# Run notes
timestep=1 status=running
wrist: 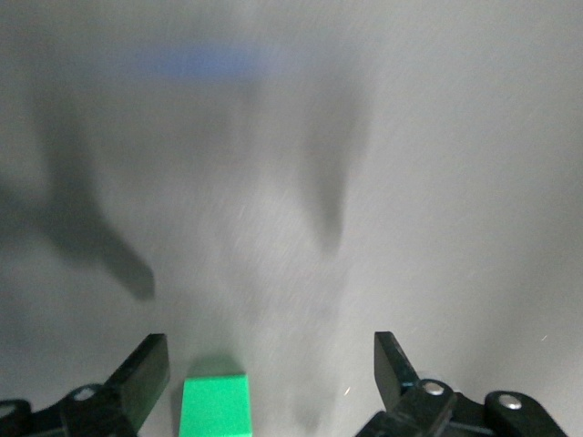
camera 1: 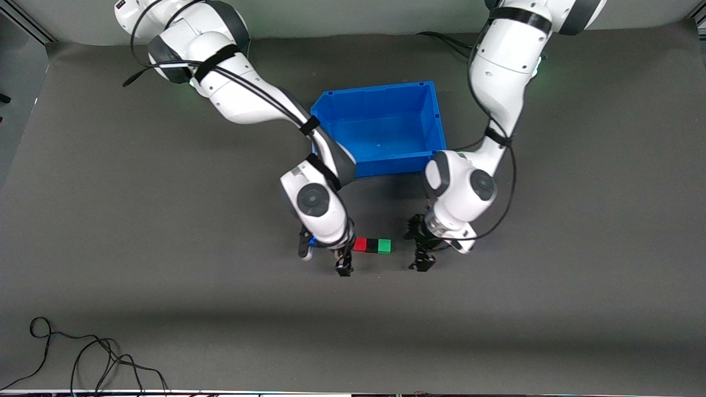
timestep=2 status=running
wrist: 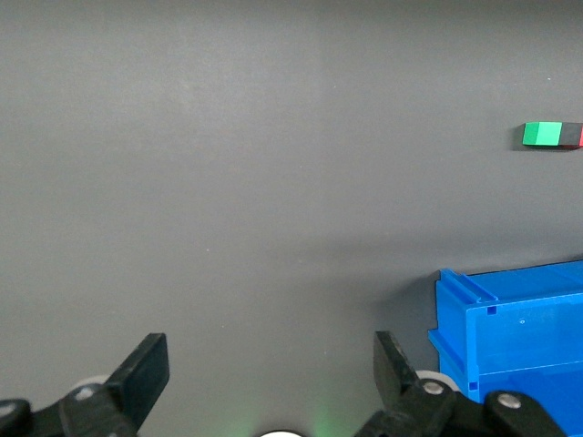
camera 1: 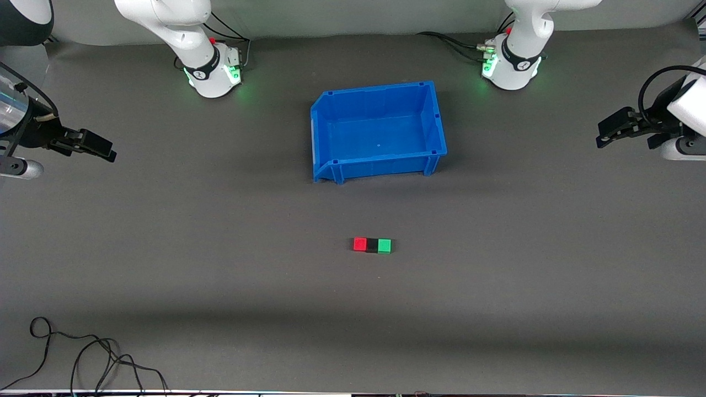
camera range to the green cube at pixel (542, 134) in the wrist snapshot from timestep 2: 543 mm
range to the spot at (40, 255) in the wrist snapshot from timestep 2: 601 mm
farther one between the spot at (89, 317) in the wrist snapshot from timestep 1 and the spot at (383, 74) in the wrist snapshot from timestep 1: the spot at (89, 317) in the wrist snapshot from timestep 1
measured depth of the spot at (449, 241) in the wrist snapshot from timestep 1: 182 mm
